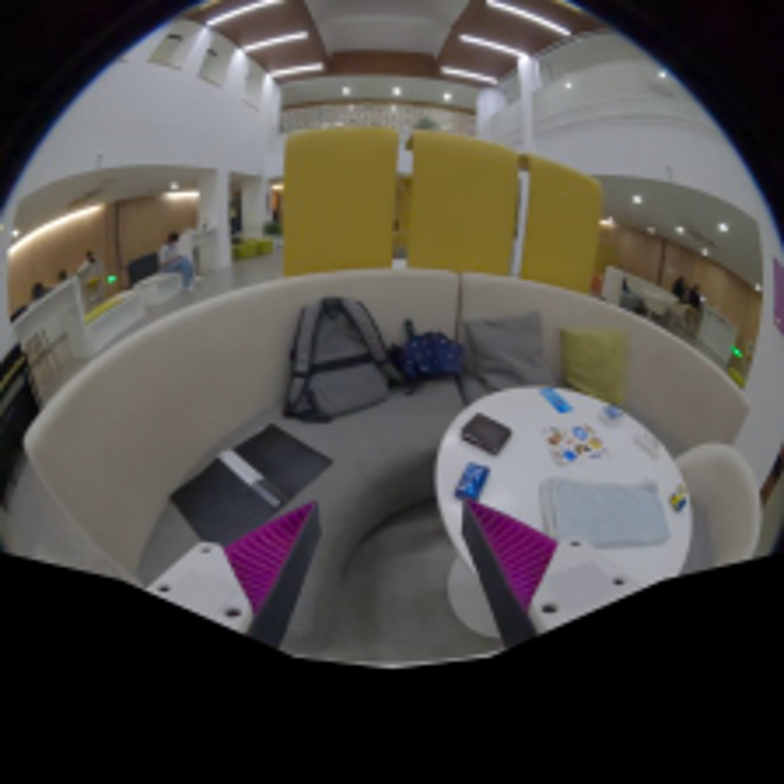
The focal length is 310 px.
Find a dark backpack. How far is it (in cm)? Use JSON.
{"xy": [341, 365], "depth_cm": 120.2}
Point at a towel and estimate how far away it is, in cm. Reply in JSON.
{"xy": [596, 512], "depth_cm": 53.0}
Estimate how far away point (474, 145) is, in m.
1.089
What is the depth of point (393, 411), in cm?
122.6
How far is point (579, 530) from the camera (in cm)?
50.1
